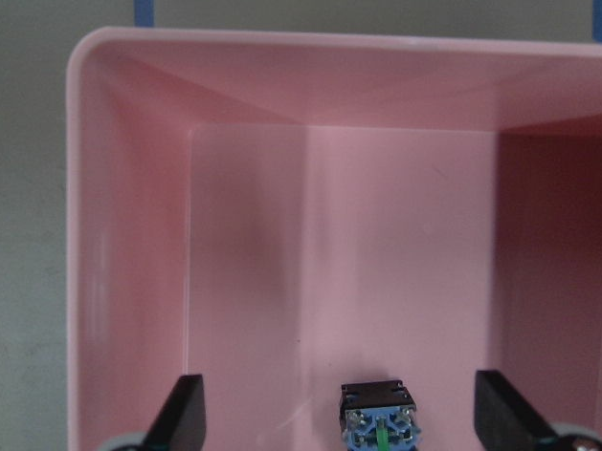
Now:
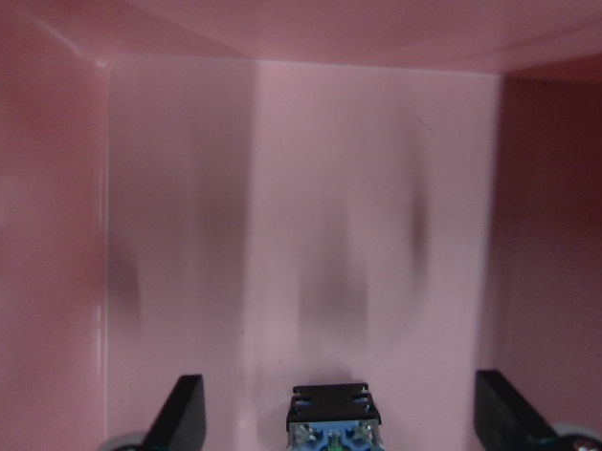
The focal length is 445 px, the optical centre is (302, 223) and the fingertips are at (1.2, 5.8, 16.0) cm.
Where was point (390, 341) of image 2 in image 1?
[418, 345]
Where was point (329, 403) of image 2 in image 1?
[374, 395]
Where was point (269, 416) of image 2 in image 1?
[322, 409]
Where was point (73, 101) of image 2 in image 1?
[169, 162]
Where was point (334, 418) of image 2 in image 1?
[380, 404]
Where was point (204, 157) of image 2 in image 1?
[266, 200]
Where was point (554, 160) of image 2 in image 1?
[543, 196]
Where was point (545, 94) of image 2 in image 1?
[531, 145]
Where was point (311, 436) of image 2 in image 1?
[361, 421]
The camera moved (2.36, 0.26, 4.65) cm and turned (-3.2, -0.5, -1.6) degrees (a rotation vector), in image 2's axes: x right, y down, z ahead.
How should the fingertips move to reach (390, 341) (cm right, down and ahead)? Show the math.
Same point in image 1: (418, 345)
Lens distortion: small
Without the rotation = (418, 345) rotated by (3.2, 0.5, 1.6) degrees = (417, 322)
Disparity in x = 417 - 390 = 27 px
Pixels from centre = 417 - 302 = 115 px
Depth = (focal length * move right - pixels from centre * move ahead) / disparity = (445 * 2.36 - 115 * 4.65) / 27 = (1050.2 - 534.75) / 27 = 515.45 / 27 = 19.1 cm
Right of the camera = (x - centre x) * depth / focal length = (390 - 302) * 19.1 / 445 = 3.8 cm
Down from the camera = (y - centre y) * depth / focal length = (341 - 223) * 19.1 / 445 = 5.1 cm
Offset = (right, down, depth) - fingertips = (3.8, 5.1, 19.1) - (1.2, 5.8, 16.0) = (2.6, -0.7, 3.1) cm
Between the fingers? no
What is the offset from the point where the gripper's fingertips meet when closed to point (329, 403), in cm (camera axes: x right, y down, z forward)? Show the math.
Same point in image 1: (374, 395)
Lens distortion: small
Without the rotation = (374, 395) rotated by (3.2, 0.5, 1.6) degrees = (372, 369)
Disparity in x = 372 - 329 = 43 px
Pixels from centre = 372 - 302 = 70 px
Depth = (focal length * move right - pixels from centre * move ahead) / disparity = (445 * 2.36 - 70 * 4.65) / 43 = (1050.2 - 325.5) / 43 = 724.7 / 43 = 16.9 cm
Right of the camera = (x - centre x) * depth / focal length = (329 - 302) * 16.9 / 445 = 1.0 cm
Down from the camera = (y - centre y) * depth / focal length = (403 - 223) * 16.9 / 445 = 6.8 cm
Offset = (right, down, depth) - fingertips = (1.0, 6.8, 16.9) - (1.2, 5.8, 16.0) = (-0.2, 1.0, 0.9) cm
Between the fingers? maybe
